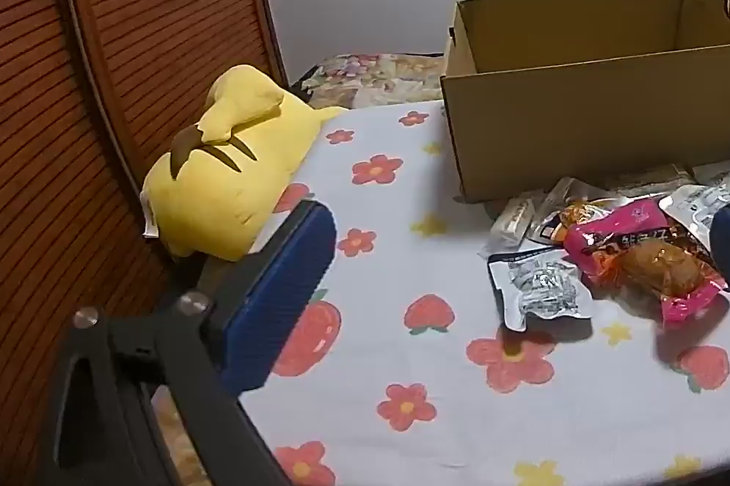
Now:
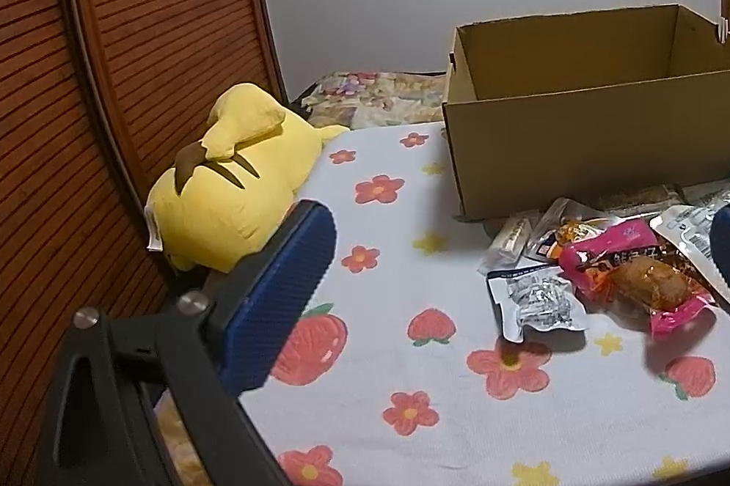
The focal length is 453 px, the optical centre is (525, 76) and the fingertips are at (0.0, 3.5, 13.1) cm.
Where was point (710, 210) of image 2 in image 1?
[722, 190]
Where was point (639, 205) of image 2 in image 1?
[648, 185]
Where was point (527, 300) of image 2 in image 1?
[530, 286]
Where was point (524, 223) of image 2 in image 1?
[527, 203]
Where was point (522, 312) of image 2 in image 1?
[525, 299]
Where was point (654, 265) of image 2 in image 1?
[664, 248]
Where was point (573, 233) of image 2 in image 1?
[579, 214]
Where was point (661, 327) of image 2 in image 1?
[672, 314]
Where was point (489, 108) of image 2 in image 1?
[490, 81]
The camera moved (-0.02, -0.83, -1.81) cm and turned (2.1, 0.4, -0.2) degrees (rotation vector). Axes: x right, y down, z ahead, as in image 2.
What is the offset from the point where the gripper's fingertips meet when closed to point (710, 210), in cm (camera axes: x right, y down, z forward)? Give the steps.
Match in image 1: (722, 190)
Lens distortion: large, but it mostly cancels out here
Without the rotation = (722, 190) rotated by (-2.1, -0.4, 0.2) degrees = (720, 208)
Disparity in x = 720 − 710 = 10 px
Pixels from centre = 720 − 525 = 195 px
Depth = (focal length × move right − pixels from centre × move ahead) ÷ disparity = (453 × (-0.02) − 195 × (-1.81)) ÷ 10 = (-9.06 − (-352.95)) ÷ 10 = 343.89 ÷ 10 = 34.4 cm
Right of the camera ≈ 15.5 cm
Down from the camera ≈ 11.2 cm
From the fingertips = (right, down, depth) − fingertips = (15.5, 11.2, 34.4) − (0.0, 3.5, 13.1) = (15.5, 7.7, 21.3) cm
If I closed now, would that point be between the fingertips? no
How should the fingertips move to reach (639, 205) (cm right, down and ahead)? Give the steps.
Match in image 1: (648, 185)
Lens distortion: small
Without the rotation = (648, 185) rotated by (-2.1, -0.4, 0.2) degrees = (645, 203)
Disparity in x = 645 − 639 = 6 px, too small to triangulate
Depth by eye ≈ 36.7 cm
Right of the camera ≈ 9.7 cm
Down from the camera ≈ 11.1 cm
From the fingertips = (right, down, depth) − fingertips = (9.7, 11.1, 36.7) − (0.0, 3.5, 13.1) = (9.7, 7.6, 23.6) cm
If I closed now, would that point be between the fingertips? no
